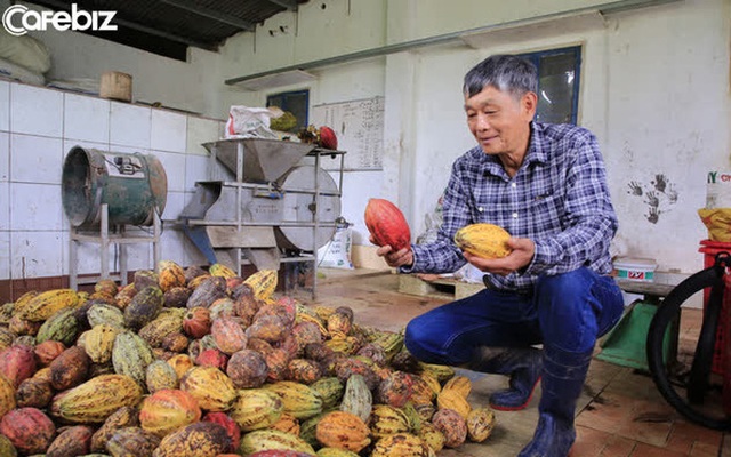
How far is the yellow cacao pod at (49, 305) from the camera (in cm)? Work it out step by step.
Opposite edges: (21, 318), (77, 291)
Physical size ≈ 26.4 cm
Size in pixels = √((77 − 21)² + (318 − 291)²) = 62 px
Focal length ≈ 470 px
Distance = focal length × physical size ÷ size in pixels = 470 × 26.4 ÷ 62 = 200.1 cm
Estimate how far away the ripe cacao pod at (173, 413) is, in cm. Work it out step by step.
Opposite edges: (140, 426), (196, 400)
Physical size ≈ 17.1 cm
Size in pixels = √((196 − 140)² + (426 − 400)²) = 62 px
Distance = focal length × physical size ÷ size in pixels = 470 × 17.1 ÷ 62 = 129.6 cm
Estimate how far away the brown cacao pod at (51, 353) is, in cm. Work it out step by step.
Opposite edges: (38, 363), (60, 342)
Physical size ≈ 11.1 cm
Size in pixels = √((60 − 38)² + (363 − 342)²) = 30 px
Distance = focal length × physical size ÷ size in pixels = 470 × 11.1 ÷ 30 = 173.9 cm
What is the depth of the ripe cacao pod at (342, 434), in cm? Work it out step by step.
Opposite edges: (315, 431), (369, 431)
Physical size ≈ 16.6 cm
Size in pixels = 369 − 315 = 54 px
Distance = focal length × physical size ÷ size in pixels = 470 × 16.6 ÷ 54 = 144.5 cm
